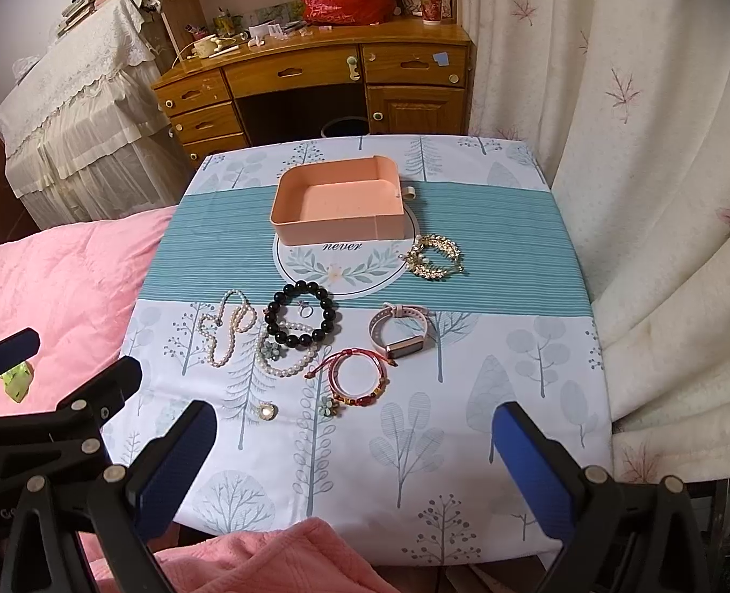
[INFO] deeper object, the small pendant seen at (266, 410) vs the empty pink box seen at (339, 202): The empty pink box
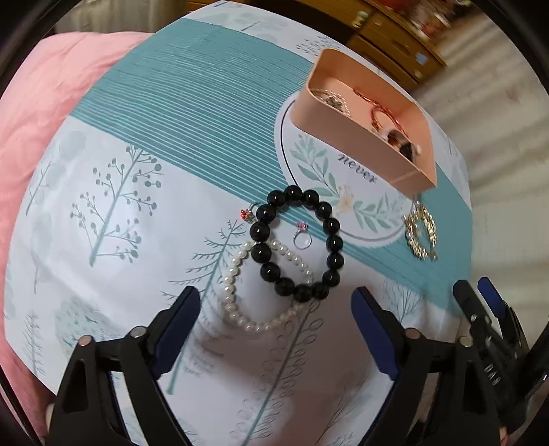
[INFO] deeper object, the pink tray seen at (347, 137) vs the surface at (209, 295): The pink tray seen at (347, 137)
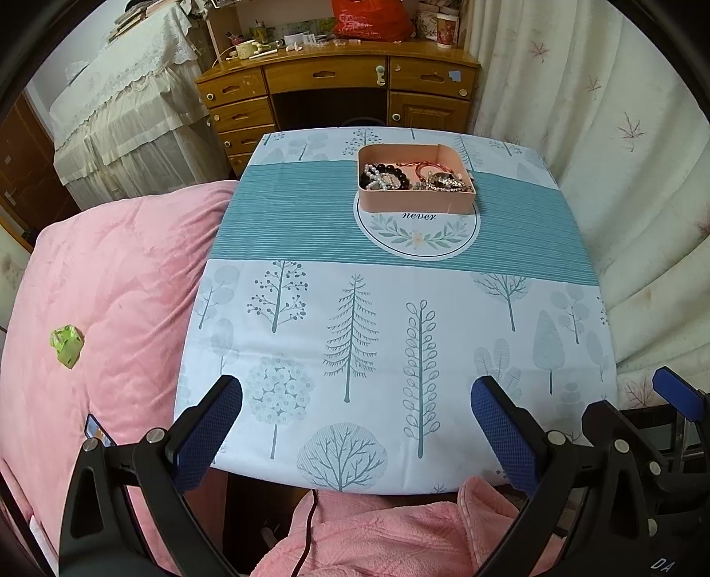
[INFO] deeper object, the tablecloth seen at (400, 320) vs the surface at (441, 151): The surface at (441, 151)
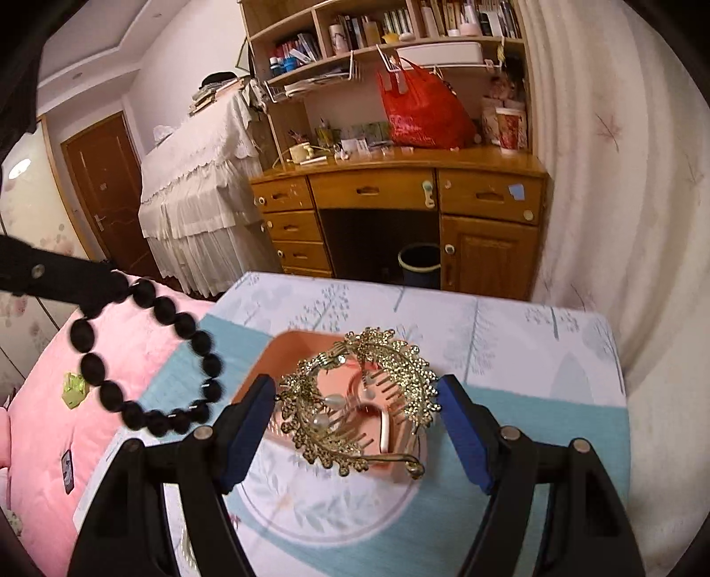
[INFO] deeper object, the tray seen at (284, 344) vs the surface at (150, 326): The surface at (150, 326)
